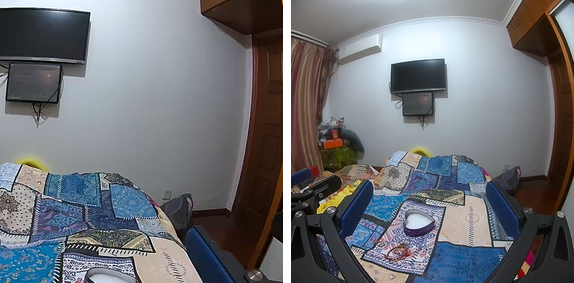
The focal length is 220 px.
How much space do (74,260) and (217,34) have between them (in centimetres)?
233.5

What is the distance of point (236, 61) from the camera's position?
2.172 m

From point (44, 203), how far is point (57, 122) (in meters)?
0.946

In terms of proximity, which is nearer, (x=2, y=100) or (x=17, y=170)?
(x=17, y=170)

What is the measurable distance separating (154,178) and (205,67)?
117.0 centimetres

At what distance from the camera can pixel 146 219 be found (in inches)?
35.82

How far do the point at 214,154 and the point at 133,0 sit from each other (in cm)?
163.5

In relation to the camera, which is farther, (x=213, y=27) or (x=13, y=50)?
(x=213, y=27)

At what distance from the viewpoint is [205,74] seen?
203.3 centimetres

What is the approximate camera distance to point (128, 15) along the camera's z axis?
1.696m

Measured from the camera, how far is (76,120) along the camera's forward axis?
1656mm

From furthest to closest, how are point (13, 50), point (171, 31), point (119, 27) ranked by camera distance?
point (171, 31) > point (119, 27) > point (13, 50)

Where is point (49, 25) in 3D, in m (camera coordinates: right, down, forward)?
(-0.638, -0.902, 1.414)

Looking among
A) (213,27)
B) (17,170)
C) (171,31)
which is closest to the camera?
(17,170)

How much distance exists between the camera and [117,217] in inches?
34.71

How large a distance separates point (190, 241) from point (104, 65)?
1.724m

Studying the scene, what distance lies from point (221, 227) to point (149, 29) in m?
2.003

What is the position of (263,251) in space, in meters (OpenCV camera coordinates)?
(0.823, 0.652, 1.152)

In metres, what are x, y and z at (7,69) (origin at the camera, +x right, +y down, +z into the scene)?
(-0.971, -0.576, 1.400)

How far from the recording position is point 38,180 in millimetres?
915

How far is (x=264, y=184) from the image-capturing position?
1.872 metres

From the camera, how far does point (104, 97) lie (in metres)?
1.711

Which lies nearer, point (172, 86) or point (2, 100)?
point (2, 100)
